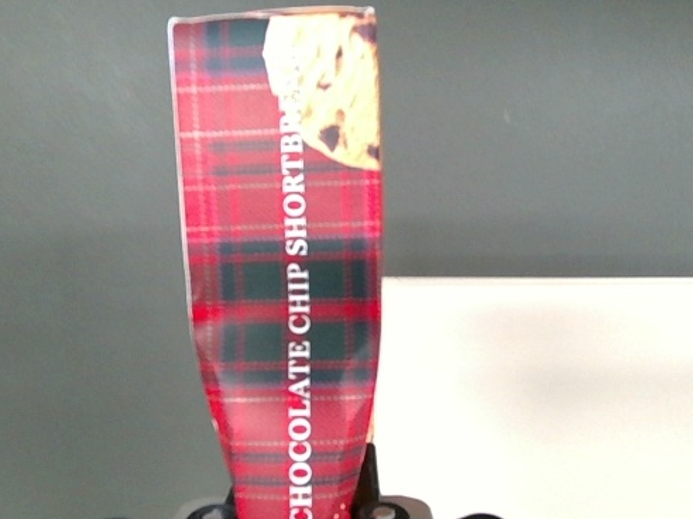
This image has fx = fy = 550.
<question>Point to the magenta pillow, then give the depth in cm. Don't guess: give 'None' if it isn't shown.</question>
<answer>None</answer>
<question>Taking depth into account, what's the distance between the spot at pixel [85, 48] and the spot at pixel [314, 110]? Answer in a sentence.</question>
<answer>I'd say 40.3 cm.</answer>
<question>Locate the red cookie box with one point. Don't guess: give 'None' if it isn't shown.</question>
<answer>[287, 268]</answer>
<question>Tell me the distance from the viewpoint to the spot at pixel [191, 6]. Tell me briefly.</question>
<answer>43.3 cm.</answer>
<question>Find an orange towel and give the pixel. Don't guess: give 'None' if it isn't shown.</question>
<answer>None</answer>
